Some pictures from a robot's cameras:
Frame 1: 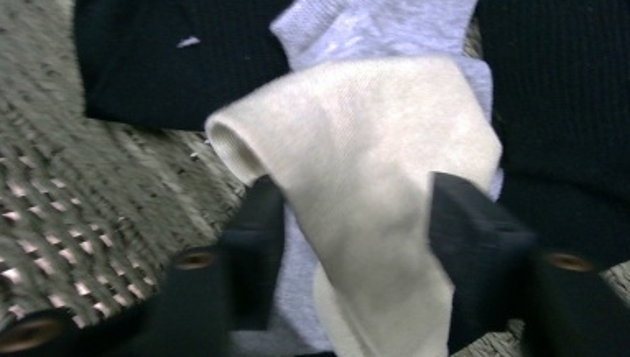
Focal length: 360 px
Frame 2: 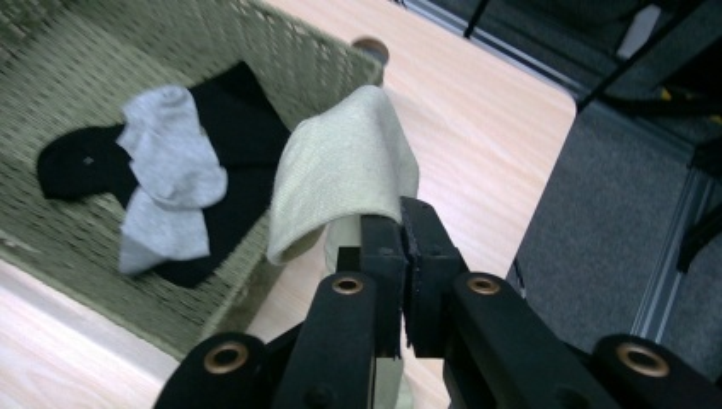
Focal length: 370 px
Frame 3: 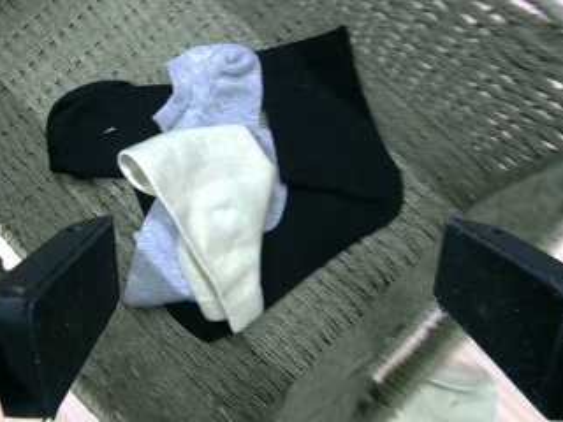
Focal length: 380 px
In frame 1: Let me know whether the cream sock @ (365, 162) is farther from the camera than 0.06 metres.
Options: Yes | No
Yes
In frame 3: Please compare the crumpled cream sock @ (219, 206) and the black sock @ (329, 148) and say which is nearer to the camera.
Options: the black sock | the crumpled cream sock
the crumpled cream sock
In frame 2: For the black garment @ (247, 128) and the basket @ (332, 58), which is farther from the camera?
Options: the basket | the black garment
the black garment
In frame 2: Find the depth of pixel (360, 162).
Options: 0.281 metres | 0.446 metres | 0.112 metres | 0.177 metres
0.112 metres
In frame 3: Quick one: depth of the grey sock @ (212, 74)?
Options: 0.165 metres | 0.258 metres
0.258 metres
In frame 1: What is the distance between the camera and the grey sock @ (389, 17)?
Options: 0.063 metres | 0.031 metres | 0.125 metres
0.125 metres
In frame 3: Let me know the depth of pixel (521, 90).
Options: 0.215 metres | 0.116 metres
0.215 metres
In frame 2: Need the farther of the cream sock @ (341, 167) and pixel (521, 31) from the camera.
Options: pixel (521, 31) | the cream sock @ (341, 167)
pixel (521, 31)
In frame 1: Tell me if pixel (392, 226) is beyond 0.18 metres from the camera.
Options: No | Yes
No
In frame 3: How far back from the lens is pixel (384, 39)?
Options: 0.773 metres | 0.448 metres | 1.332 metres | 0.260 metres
0.260 metres
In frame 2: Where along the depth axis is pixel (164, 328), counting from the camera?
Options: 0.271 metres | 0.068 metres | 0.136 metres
0.271 metres
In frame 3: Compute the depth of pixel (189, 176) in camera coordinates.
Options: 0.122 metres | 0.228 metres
0.228 metres
